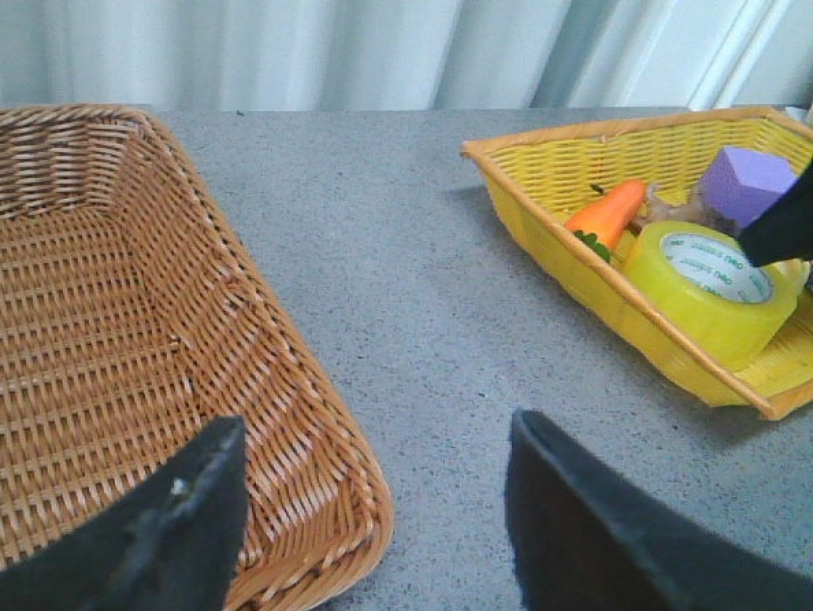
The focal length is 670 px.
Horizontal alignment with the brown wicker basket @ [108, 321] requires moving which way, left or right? Left.
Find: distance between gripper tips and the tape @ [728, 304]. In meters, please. 0.39 meters.
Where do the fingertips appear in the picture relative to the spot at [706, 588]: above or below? Above.
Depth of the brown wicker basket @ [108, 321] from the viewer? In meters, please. 0.36 meters.
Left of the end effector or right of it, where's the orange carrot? Right.
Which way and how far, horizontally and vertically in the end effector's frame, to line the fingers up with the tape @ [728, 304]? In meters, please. Right: 0.23 meters / down: 0.08 meters.
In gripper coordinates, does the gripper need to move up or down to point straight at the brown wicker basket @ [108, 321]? Down.
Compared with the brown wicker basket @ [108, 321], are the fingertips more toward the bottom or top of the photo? Bottom.
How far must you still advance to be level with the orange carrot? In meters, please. 0.39 meters.
